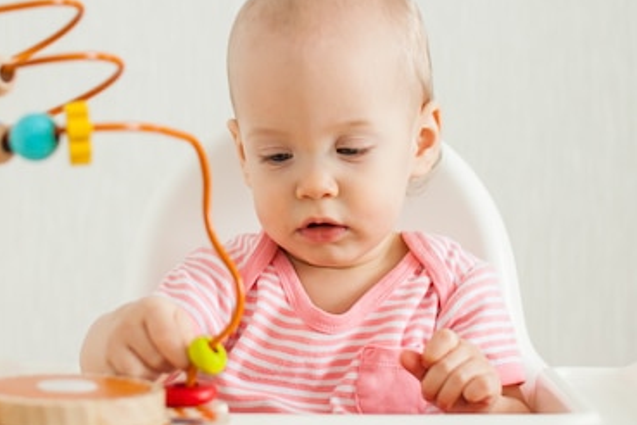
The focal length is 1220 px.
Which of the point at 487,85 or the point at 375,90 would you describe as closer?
the point at 375,90

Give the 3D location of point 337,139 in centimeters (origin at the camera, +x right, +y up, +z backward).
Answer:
(1, 6, -93)

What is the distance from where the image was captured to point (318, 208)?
94cm

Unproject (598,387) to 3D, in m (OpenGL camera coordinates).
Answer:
(0.20, -0.13, -0.92)

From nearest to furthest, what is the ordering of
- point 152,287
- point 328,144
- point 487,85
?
point 328,144, point 152,287, point 487,85

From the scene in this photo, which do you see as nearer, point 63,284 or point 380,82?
point 380,82

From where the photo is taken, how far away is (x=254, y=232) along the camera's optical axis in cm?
115

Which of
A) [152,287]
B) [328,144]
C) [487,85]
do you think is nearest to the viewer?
[328,144]

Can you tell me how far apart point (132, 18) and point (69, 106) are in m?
1.62

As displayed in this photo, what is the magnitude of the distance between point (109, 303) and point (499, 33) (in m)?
0.85

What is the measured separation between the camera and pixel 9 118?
7.09 feet

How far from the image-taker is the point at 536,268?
7.12 feet

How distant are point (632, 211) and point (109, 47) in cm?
96

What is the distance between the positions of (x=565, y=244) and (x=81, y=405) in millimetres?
1692

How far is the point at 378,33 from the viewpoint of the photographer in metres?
0.96

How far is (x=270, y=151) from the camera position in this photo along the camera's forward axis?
3.06 ft

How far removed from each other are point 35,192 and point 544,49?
36.8 inches

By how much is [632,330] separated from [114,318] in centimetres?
156

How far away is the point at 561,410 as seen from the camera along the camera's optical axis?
82 cm

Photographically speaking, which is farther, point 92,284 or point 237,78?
point 92,284

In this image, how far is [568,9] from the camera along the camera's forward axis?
2127mm

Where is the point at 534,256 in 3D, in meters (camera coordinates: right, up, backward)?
(0.38, -0.08, -2.16)

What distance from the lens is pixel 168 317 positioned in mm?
776
